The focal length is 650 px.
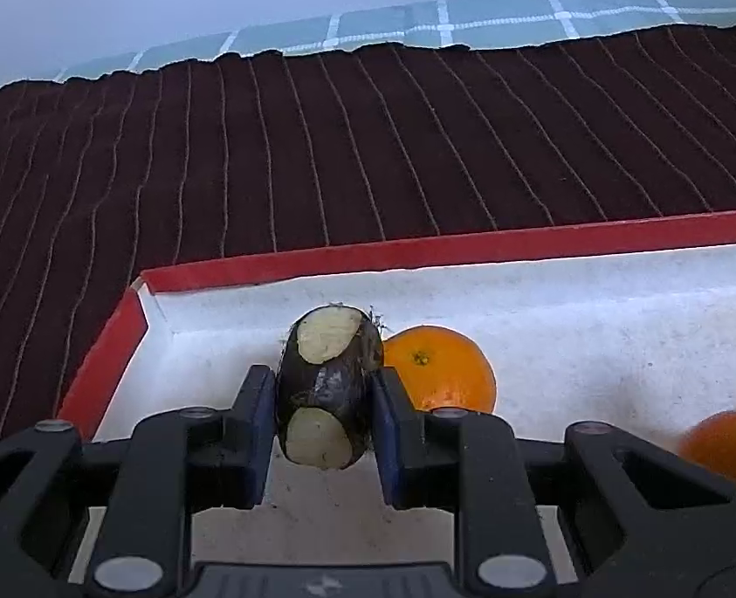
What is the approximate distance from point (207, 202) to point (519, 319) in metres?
0.18

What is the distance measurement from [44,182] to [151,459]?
357mm

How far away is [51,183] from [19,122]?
5.19 inches

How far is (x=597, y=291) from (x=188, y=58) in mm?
390

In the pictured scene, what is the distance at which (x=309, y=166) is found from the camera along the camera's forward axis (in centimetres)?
33.8

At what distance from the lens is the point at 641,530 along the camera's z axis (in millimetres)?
70

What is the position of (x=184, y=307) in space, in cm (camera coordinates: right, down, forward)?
(-7.1, 0.4, 24.6)

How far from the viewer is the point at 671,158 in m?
0.29

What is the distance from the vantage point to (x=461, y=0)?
49.2cm

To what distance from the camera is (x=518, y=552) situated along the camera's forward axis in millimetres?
69

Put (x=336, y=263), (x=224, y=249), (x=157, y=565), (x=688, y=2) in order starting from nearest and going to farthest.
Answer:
1. (x=157, y=565)
2. (x=336, y=263)
3. (x=224, y=249)
4. (x=688, y=2)

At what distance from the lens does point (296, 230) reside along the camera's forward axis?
30.1 cm

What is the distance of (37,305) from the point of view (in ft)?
0.95

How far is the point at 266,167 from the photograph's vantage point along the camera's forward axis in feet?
1.13

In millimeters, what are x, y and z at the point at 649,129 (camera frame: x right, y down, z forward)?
(150, -85, 314)

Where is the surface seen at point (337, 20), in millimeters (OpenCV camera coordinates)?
(-23, -227, 501)

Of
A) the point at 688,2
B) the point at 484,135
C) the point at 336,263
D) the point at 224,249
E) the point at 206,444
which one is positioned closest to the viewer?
the point at 206,444

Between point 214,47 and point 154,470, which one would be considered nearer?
point 154,470

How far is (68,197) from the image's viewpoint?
357 mm

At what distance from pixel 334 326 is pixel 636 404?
0.372ft

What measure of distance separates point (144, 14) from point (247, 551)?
2.614 ft

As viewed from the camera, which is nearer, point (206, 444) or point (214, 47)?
point (206, 444)
